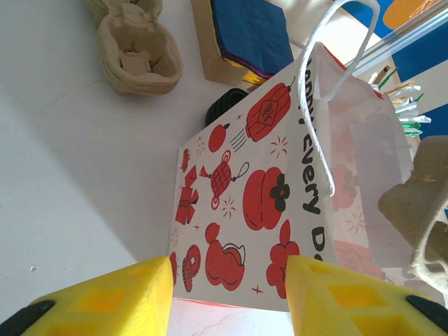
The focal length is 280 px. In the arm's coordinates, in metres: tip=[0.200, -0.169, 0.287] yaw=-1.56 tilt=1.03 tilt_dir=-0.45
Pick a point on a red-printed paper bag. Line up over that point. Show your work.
Red-printed paper bag: at (259, 203)
Spot straight below the gripper: (78, 285)
Gap right in the image ≈ 0.098 m
Gap up in the image ≈ 0.063 m
Image right, in the arm's axes = (cos(yaw), sin(yaw)) = (cos(-1.56), sin(-1.56)) = (0.011, -1.000)
Image up, in the arm's axes = (-sin(yaw), cos(yaw)) = (1.000, 0.011)
Move = gap right × image right + gap up × image up = 0.098 × (0.011, -1.000) + 0.063 × (1.000, 0.011) = (0.064, -0.097) m
Target = tip + move = (0.200, -0.169) + (0.064, -0.097) = (0.264, -0.266) m
Length of the move = √(0.064² + (-0.097)²) = 0.116 m
Lined up before the move (within 0.02 m)? 0.116 ≥ 0.02, so no
